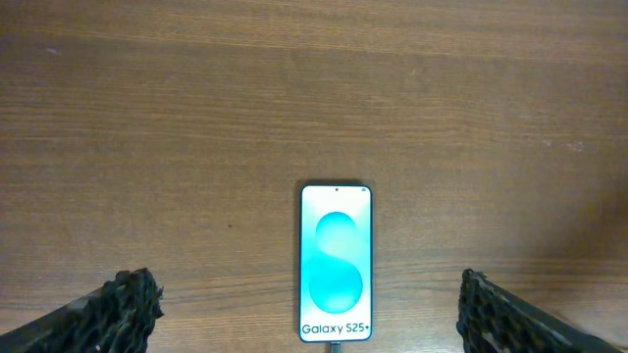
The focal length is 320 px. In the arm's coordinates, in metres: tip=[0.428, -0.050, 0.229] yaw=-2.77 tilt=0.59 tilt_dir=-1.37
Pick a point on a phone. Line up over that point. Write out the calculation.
Phone: pixel (337, 205)
Spot straight below the gripper: (286, 237)
Gap right in the picture ≈ 0.051 m
Gap up in the picture ≈ 0.034 m
Picture right, in the arm's axes = (cos(yaw), sin(yaw)) = (cos(-2.77), sin(-2.77)) = (-0.932, -0.363)
Picture up, in the arm's axes = (-sin(yaw), cos(yaw)) = (0.363, -0.932)
Move = gap right * picture right + gap up * picture up = 0.051 * (-0.932, -0.363) + 0.034 * (0.363, -0.932) = (-0.035, -0.050) m
New position = tip + move = (0.428, -0.050) + (-0.035, -0.050) = (0.393, -0.100) m
Distance to move = sqrt((-0.035)^2 + (-0.050)^2) = 0.061 m
Lined up before the move (within 0.02 m)? 0.061 >= 0.02, so no
